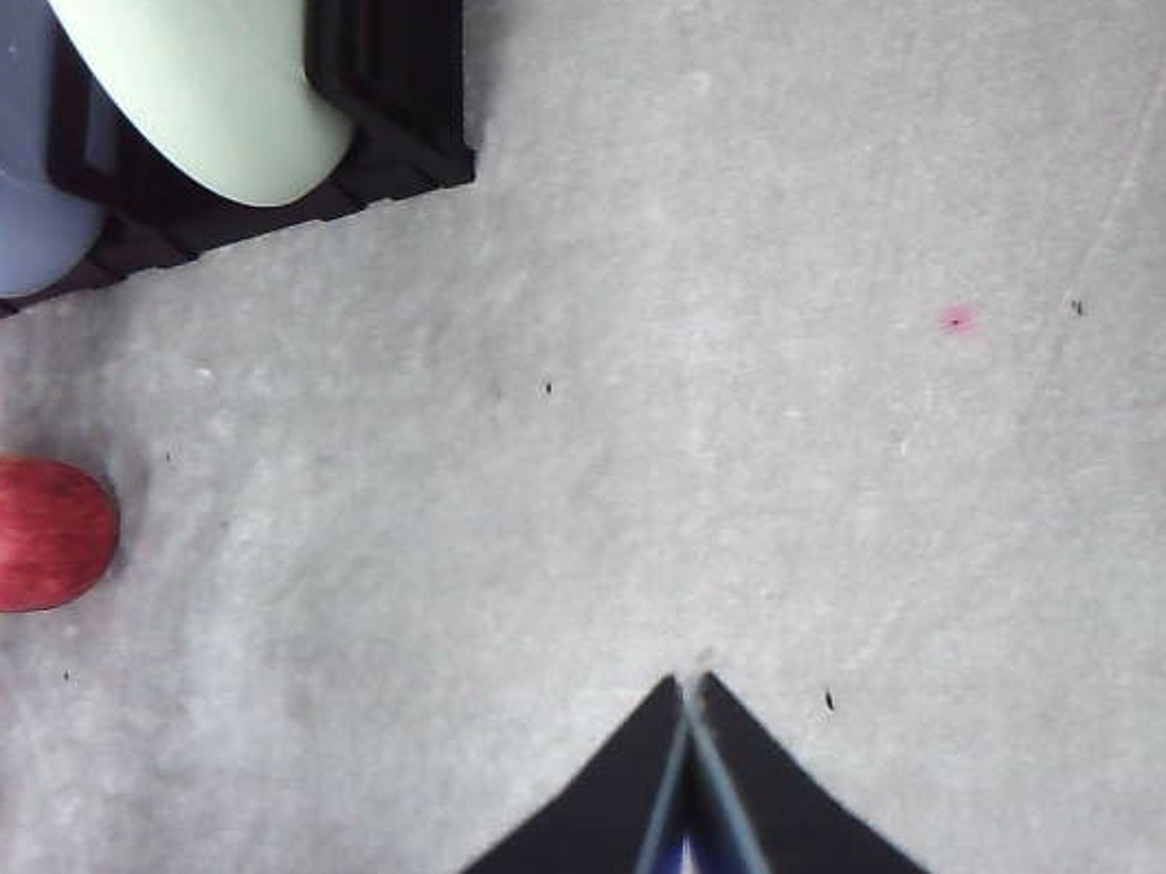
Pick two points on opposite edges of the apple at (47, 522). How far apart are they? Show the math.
Real span: about 6.9 cm
Edges: (47, 460), (47, 609)
Span in the image = 609 - 460 = 149 px
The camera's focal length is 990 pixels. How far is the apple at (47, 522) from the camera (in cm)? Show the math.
Distance from the camera = focal length * real span / span in the image = 990 * 6.9 / 149 = 45.8 cm
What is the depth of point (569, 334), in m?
0.393
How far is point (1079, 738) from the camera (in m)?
0.299
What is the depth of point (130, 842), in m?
0.457
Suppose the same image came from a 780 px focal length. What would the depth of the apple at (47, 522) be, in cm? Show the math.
Distance from the camera = focal length * real span / span in the image = 780 * 6.9 / 149 = 36.1 cm
